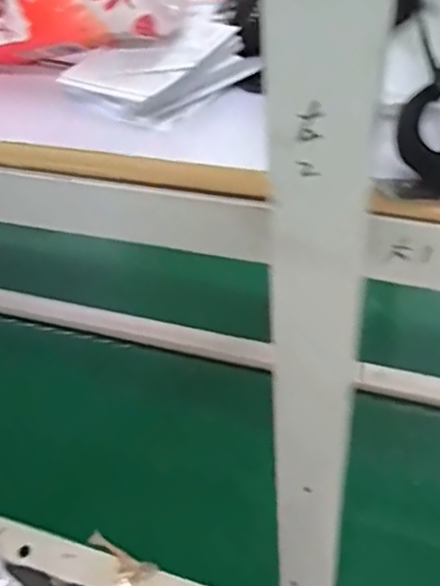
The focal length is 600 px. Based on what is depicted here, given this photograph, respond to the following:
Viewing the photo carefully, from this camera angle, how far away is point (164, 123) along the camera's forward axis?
339 millimetres

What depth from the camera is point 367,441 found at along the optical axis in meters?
0.797

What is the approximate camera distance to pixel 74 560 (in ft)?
2.373

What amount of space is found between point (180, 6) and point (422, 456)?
0.627 meters

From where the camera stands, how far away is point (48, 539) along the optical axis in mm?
740

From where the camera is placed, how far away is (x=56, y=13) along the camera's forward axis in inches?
13.56

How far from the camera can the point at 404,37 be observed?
34.6cm

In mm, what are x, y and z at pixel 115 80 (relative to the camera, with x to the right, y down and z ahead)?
(-63, -129, 347)

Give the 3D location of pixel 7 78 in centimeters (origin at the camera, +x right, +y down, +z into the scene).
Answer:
(-14.7, -15.0, 40.3)

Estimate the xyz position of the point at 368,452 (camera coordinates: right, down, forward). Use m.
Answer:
(0.191, 0.201, 0.790)

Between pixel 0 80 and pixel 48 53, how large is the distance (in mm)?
49

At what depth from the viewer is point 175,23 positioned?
1.183 feet

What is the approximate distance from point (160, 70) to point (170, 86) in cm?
1.7

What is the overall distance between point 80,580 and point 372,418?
40.4cm

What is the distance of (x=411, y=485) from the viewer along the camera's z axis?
29.81 inches

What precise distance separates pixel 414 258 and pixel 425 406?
0.594 meters

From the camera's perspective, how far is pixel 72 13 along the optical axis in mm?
343

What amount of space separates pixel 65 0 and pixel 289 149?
0.206 m
